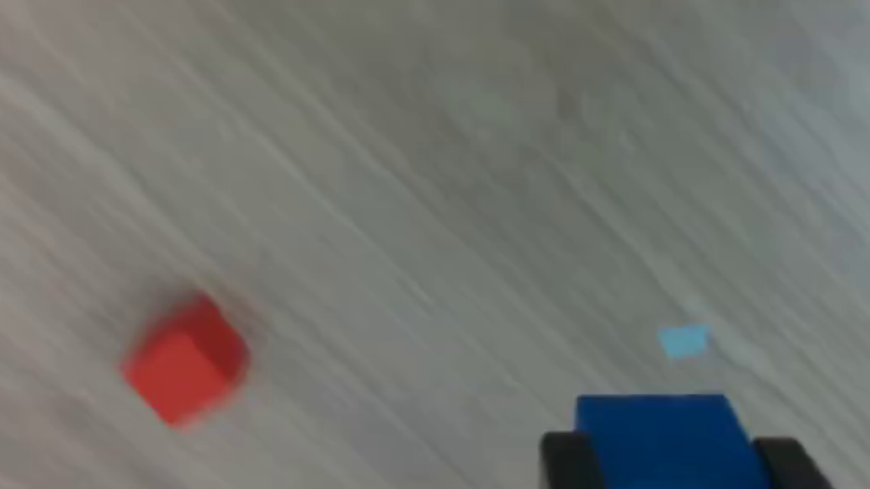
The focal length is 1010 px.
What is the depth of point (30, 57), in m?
0.304
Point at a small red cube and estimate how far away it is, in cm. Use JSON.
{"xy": [192, 358], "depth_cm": 31.0}
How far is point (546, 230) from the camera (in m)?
0.318
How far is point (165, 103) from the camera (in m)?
0.308
